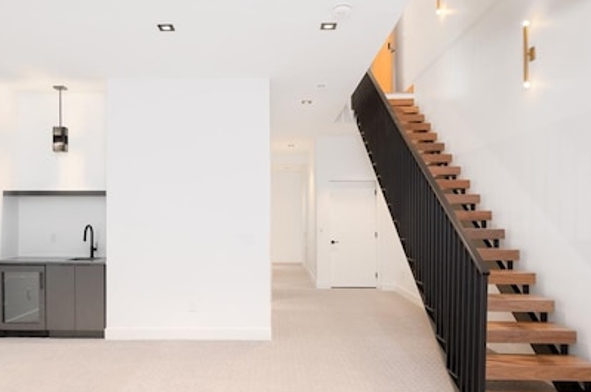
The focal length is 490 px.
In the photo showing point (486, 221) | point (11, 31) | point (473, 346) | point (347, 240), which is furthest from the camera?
point (347, 240)

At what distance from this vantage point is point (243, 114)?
214 inches

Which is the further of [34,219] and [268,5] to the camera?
[34,219]

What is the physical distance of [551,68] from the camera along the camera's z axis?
13.7ft

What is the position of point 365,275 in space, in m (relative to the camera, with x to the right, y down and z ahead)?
(1.30, 1.53, 9.43)

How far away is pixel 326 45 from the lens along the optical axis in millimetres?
4442

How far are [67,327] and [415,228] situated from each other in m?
3.86

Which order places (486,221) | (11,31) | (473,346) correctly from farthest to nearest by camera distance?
(486,221) > (11,31) > (473,346)

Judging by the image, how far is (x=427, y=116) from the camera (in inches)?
281

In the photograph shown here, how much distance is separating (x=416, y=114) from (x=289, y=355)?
415 centimetres

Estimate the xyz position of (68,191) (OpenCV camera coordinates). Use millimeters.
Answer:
(-2715, -53, 5624)

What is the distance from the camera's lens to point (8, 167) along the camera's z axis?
557 centimetres

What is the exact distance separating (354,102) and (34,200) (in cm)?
454

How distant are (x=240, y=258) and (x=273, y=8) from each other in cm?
271

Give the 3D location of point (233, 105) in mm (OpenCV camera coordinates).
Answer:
(-700, -994, 5417)

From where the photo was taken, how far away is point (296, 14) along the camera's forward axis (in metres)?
3.76

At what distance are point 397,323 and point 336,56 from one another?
3.46 m

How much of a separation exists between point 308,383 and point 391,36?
7466 mm

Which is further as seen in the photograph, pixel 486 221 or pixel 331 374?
pixel 486 221

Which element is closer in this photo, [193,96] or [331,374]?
[331,374]

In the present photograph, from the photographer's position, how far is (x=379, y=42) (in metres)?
4.43

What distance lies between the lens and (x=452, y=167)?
19.2 feet

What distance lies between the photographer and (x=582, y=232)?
12.3 ft
